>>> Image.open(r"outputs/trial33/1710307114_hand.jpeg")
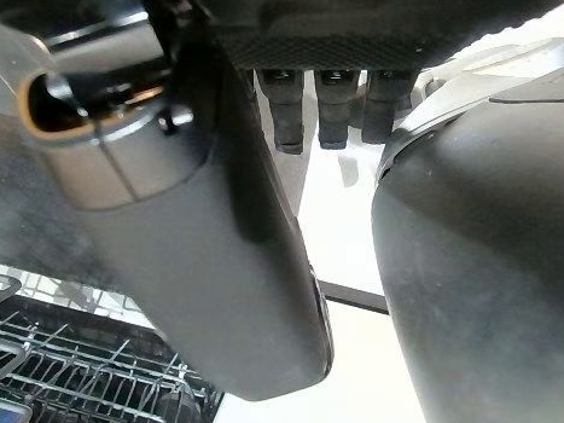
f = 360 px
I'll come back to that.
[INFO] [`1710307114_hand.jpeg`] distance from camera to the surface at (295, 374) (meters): 0.090
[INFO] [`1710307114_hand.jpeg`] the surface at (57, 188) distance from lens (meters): 0.056
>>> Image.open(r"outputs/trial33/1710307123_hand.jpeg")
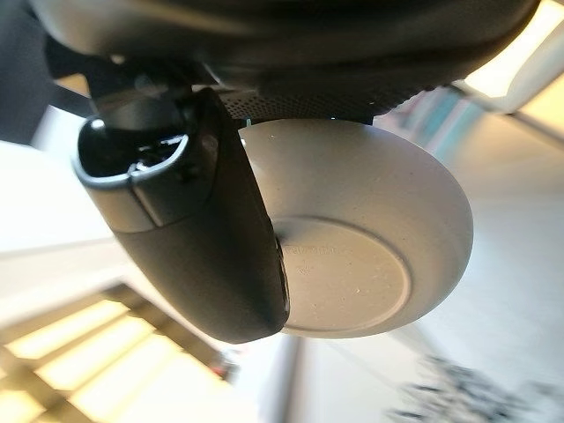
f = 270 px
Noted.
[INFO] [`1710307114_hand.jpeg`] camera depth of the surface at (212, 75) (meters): 0.053
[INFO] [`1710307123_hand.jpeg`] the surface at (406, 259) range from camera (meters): 0.114
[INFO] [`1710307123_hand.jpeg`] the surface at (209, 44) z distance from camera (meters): 0.050
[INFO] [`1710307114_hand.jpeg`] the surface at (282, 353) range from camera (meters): 0.084
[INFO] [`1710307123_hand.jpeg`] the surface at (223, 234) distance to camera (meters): 0.065
